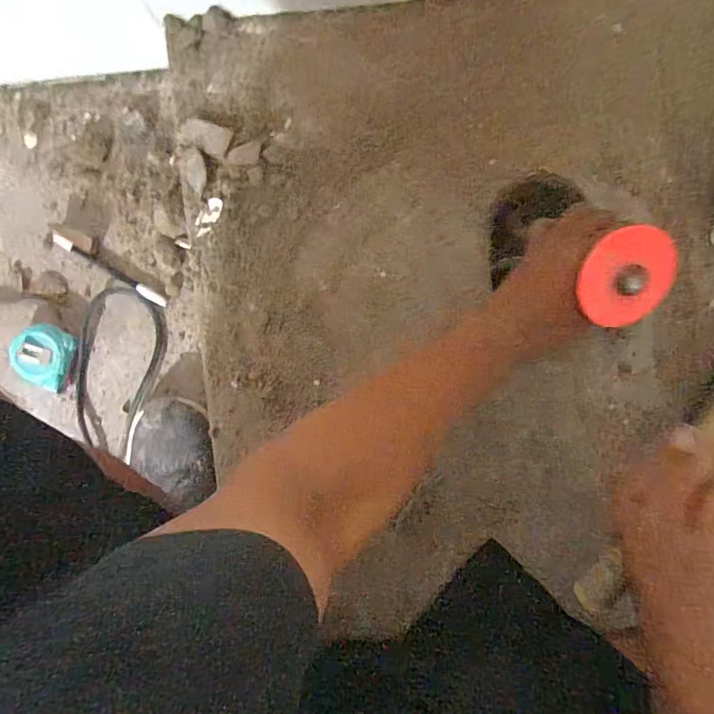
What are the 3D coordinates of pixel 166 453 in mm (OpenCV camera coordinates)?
(-213, 108, 542)

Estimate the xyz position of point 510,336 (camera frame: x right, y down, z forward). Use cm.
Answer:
(15.9, -2.1, 50.1)

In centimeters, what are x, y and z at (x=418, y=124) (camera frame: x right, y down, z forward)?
(6.1, -23.3, 48.2)

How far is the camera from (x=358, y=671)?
15.82 inches

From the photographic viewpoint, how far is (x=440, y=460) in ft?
1.642

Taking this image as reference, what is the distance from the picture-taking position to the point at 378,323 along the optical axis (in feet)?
1.612

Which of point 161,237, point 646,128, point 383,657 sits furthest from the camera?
point 161,237

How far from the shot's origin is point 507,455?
501mm

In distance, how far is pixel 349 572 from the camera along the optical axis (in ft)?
1.486

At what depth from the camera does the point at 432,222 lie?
0.488 m

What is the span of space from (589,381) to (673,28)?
0.353m

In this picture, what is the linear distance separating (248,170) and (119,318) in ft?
0.787

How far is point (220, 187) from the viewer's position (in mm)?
477

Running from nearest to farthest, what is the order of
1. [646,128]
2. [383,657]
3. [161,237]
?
[383,657]
[646,128]
[161,237]

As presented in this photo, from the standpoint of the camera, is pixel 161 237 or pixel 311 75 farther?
pixel 161 237

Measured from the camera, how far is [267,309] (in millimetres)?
489

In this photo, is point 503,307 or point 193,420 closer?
point 503,307

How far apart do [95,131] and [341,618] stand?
22.87 inches

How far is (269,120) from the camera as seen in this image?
0.481 metres

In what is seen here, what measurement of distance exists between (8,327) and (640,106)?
28.68 inches

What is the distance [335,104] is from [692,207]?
37.0cm

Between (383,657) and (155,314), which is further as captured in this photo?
(155,314)

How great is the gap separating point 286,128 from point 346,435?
313 mm
